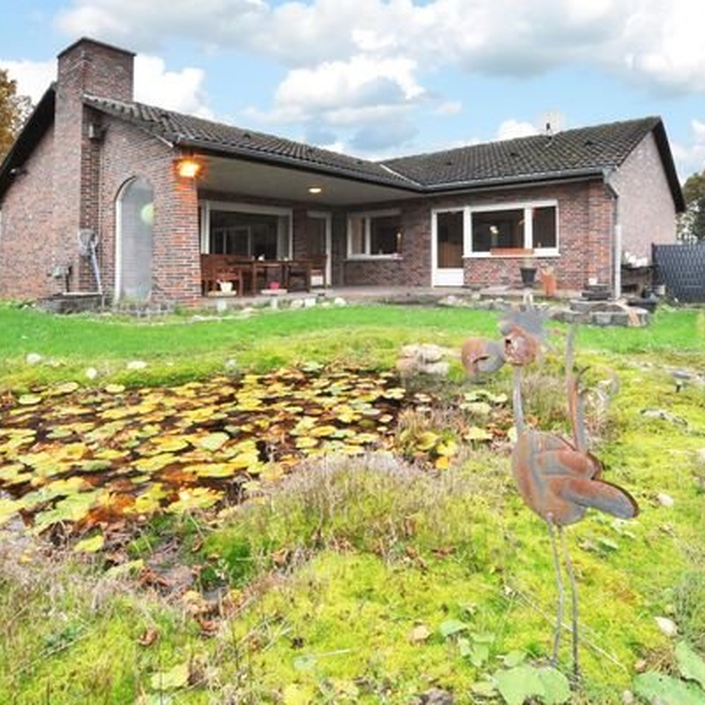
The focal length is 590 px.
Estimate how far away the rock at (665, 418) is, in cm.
366.2
